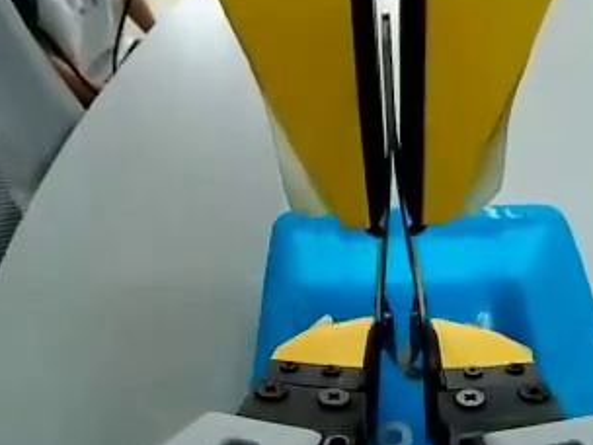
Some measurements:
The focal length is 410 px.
the blue container at (549, 305) depth (cm) = 14.9
which nearer point (556, 202) vs point (451, 233) = point (451, 233)
camera distance difference point (59, 34) vs point (281, 264) (cm) = 45.0
sensor-to-point (268, 317) distance (cm) = 14.4
point (564, 319) camera range (cm) = 13.6
lens-to-point (277, 200) distance (cm) = 24.4
